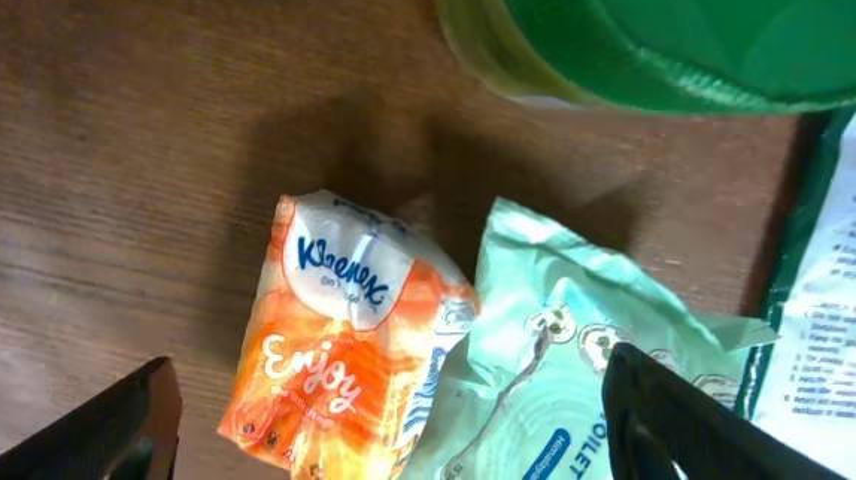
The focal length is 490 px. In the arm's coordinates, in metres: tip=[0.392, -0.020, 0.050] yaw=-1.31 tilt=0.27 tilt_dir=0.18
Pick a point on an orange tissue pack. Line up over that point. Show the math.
Orange tissue pack: pixel (342, 339)
Going straight down, the gripper lands at: (373, 324)
Offset right in the image ≈ -0.008 m
Offset up in the image ≈ -0.006 m
Image right, in the arm's axes = (cos(yaw), sin(yaw)) = (cos(-1.31), sin(-1.31)) = (0.258, -0.966)
Image up, in the arm's axes = (-sin(yaw), cos(yaw)) = (0.966, 0.258)
Move = offset right · image right + offset up · image up = -0.008 · (0.258, -0.966) + (-0.006) · (0.966, 0.258) = (-0.008, 0.006) m
New position = tip + move = (0.392, -0.020) + (-0.008, 0.006) = (0.384, -0.014) m
Length of the move = √((-0.008)² + 0.006²) = 0.010 m
Lined up before moving (within 0.02 m)? 0.010 < 0.02, so yes
